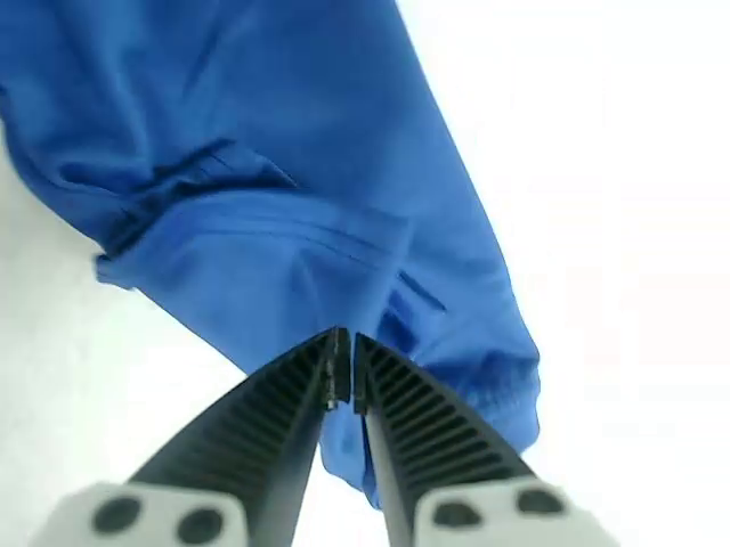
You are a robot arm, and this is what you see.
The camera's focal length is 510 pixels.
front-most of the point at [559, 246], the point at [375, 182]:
The point at [375, 182]
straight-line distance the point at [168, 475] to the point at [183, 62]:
0.15m
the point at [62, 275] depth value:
0.19m
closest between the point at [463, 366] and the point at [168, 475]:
The point at [168, 475]
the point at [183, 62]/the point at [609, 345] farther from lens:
The point at [609, 345]
